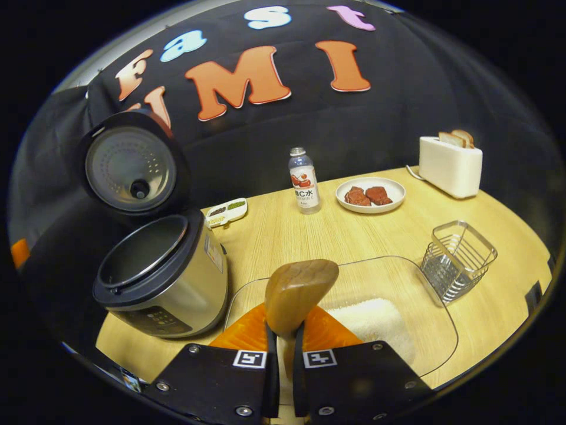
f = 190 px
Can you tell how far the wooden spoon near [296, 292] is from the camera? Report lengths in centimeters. Depth: 8 centimeters.
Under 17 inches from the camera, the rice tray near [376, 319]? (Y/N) Y
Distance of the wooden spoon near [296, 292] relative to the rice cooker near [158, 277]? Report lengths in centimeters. Just about 19 centimeters.
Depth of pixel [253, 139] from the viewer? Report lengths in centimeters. Close to 65 centimeters.
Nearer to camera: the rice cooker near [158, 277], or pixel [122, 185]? The rice cooker near [158, 277] is nearer the lens.
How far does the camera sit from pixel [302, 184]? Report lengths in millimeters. The camera is 469 millimeters from pixel [302, 184].
